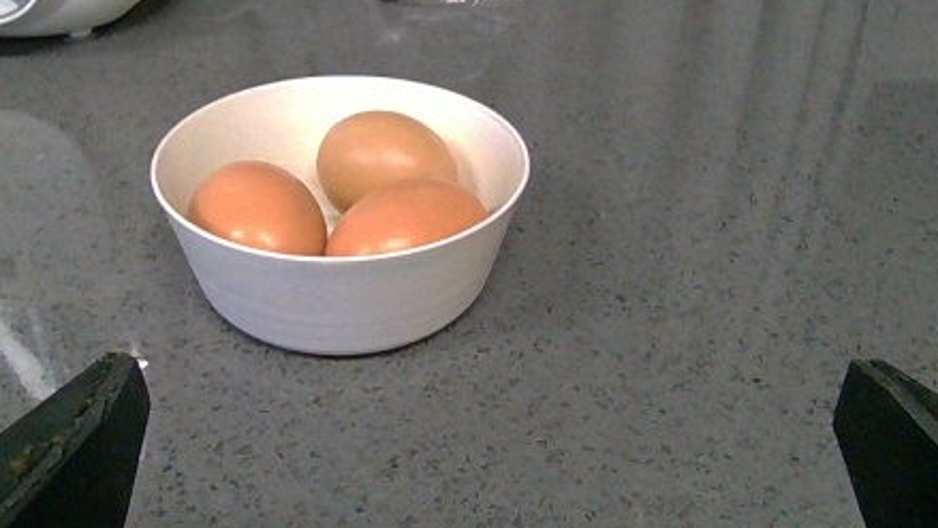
- Is the white bowl near 374,302 leftward or rightward of the gripper?
- left
- What distance along the pointing axis separates the jaws from the top egg near 379,148? (in meters)
- 0.178m
- How far forward must the end effector still travel before its fingertips draw even with the white bowl near 374,302? (in meters)
- 0.110m
- Please say whether the top egg near 379,148 lies to the right of the robot's hand. True or false?
- false
